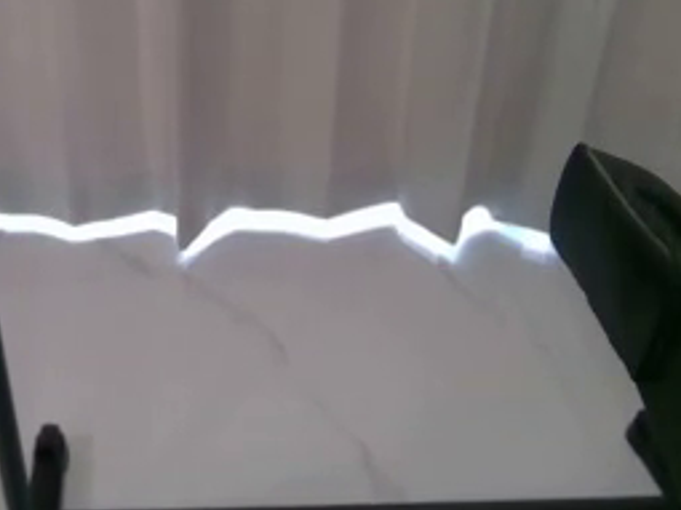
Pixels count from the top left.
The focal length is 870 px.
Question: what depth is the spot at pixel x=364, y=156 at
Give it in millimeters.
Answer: 1415 millimeters.

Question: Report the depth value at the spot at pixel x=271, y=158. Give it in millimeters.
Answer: 1396 millimeters.

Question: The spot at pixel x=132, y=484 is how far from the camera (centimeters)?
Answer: 99.4 centimeters.

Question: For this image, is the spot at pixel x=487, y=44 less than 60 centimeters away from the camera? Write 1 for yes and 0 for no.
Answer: 0

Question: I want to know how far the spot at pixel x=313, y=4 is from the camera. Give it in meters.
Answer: 1.238 meters.

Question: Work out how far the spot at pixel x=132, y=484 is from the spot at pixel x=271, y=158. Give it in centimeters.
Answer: 59.8 centimeters.

